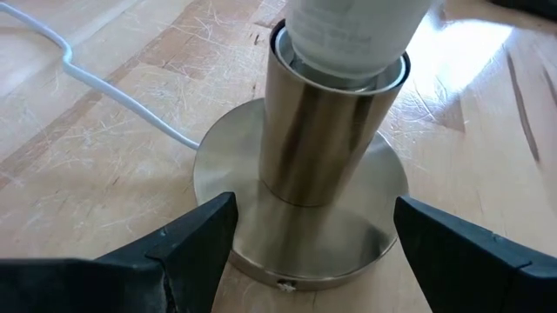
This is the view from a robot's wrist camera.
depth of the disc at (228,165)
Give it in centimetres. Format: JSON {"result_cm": 12.9}
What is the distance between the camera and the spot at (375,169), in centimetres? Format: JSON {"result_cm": 14.0}
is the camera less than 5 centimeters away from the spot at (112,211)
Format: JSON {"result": false}
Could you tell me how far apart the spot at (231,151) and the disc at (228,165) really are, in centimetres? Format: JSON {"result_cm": 0.8}
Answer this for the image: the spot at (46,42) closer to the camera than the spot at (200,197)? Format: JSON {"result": false}
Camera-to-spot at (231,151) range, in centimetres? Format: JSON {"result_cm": 13.4}
